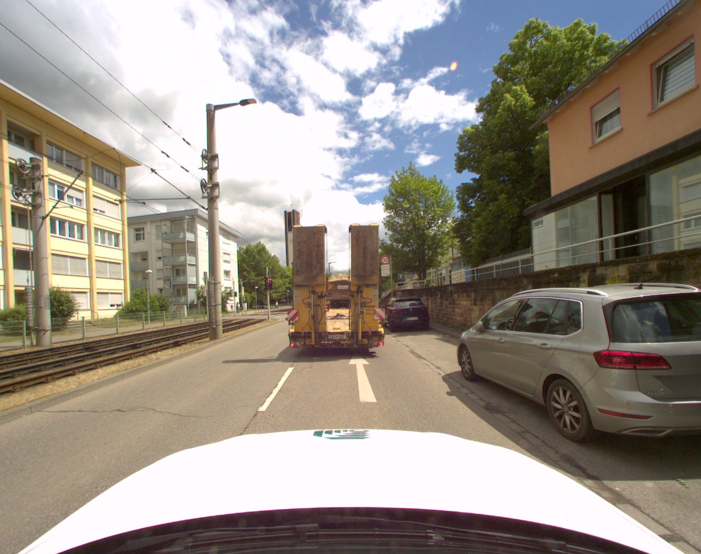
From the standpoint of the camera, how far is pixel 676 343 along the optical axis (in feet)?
10.1

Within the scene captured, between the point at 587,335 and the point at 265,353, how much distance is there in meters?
8.18

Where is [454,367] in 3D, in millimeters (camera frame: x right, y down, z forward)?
(2167, 1913, 7229)

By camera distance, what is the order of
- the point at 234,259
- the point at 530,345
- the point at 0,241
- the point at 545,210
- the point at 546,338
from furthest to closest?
the point at 234,259, the point at 0,241, the point at 545,210, the point at 530,345, the point at 546,338

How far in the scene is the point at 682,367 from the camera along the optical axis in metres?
3.03

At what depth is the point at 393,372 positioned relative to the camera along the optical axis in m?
7.08

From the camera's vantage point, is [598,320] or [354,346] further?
[354,346]

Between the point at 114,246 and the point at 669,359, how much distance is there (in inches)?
1433

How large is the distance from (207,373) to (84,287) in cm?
2560

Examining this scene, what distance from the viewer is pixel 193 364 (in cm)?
800

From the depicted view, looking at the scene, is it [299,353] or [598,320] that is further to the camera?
[299,353]

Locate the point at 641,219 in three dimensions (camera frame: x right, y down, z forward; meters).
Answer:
(8.45, -1.63, 10.52)

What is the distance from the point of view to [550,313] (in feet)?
13.5

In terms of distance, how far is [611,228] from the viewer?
1085 cm

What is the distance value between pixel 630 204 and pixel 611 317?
958 centimetres

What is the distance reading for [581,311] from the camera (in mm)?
3701

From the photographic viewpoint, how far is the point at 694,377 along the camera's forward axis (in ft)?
10.3

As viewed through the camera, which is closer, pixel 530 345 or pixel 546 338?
pixel 546 338

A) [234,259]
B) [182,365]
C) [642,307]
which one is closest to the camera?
[642,307]

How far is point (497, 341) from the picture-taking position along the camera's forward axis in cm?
500

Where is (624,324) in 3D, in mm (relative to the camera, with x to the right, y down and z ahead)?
(2526, 446, 3268)

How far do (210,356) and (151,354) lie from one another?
3547 millimetres

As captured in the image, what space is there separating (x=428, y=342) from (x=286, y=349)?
4.64 meters
